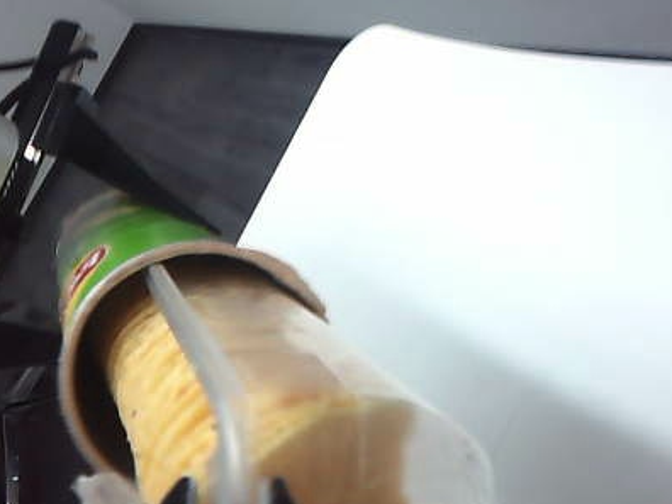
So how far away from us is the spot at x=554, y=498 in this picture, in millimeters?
367mm.
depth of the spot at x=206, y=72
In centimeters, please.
234cm.
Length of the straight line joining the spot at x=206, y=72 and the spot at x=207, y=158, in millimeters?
402mm.
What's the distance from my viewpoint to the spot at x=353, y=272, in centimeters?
54cm.
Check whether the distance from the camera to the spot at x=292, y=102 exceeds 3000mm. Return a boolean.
False
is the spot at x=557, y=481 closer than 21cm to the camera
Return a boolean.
False
